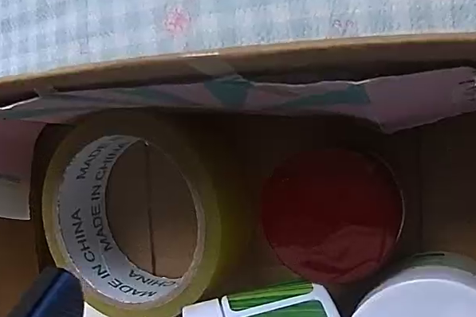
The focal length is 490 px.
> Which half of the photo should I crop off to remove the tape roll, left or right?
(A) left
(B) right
(A) left
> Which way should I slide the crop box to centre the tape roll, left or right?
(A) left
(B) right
(A) left
